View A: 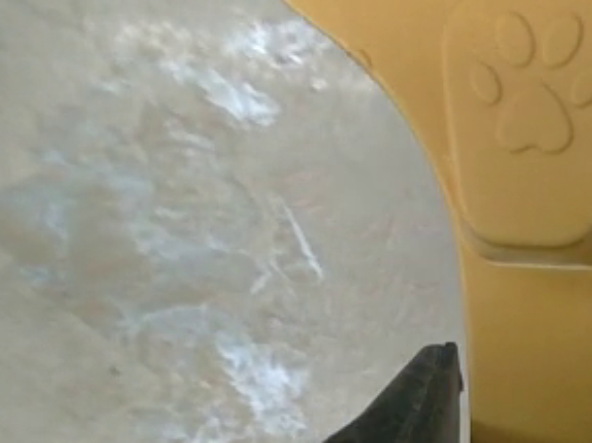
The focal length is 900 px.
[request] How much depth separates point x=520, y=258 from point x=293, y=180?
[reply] 5.3 inches.
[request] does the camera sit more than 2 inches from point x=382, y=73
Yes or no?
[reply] Yes.
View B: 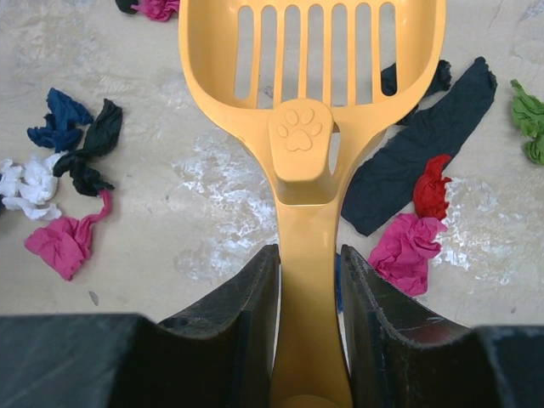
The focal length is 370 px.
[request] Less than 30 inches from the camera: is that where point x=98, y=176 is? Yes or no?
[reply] Yes.
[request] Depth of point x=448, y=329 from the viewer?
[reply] 2.6 inches.
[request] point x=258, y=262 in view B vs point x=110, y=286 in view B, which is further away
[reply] Point x=110, y=286 in view B.
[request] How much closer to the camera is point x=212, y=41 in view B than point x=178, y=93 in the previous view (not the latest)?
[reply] 3.3 inches.
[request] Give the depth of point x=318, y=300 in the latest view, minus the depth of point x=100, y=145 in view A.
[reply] -5.5 inches.
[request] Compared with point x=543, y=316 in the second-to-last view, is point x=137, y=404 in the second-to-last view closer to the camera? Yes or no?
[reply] No.
